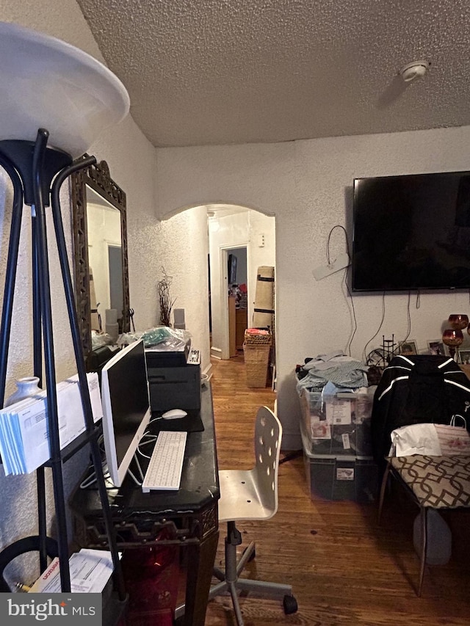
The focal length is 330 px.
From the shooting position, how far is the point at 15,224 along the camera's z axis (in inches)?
27.3

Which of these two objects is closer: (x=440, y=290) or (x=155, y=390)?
(x=155, y=390)

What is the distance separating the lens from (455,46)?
154 centimetres

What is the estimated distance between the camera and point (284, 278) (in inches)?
102

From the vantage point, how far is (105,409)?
0.92 metres

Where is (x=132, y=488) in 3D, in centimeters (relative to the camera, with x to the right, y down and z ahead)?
(-33, 57, 108)

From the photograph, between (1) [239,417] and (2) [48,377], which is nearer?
(2) [48,377]

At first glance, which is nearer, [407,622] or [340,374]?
[407,622]

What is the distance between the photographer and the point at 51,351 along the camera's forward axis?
26.1 inches

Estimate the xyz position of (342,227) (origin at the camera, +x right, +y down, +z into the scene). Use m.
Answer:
(0.81, -0.64, 2.50)

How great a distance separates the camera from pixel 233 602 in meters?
1.37

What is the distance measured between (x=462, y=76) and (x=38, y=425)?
2.43 metres

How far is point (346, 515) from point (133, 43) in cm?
269

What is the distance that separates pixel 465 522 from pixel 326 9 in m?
2.59

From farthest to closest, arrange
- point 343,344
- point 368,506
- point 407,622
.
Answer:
point 343,344
point 368,506
point 407,622

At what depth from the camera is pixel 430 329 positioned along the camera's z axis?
247cm

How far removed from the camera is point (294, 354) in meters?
2.64

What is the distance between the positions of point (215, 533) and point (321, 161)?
2.40 metres

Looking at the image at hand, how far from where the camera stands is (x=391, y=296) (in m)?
2.48

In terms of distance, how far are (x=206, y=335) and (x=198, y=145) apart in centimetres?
291

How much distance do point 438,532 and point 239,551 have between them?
0.98m

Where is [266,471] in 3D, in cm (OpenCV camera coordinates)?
(14, 69, 144)

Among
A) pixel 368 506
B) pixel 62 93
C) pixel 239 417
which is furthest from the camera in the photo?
pixel 239 417
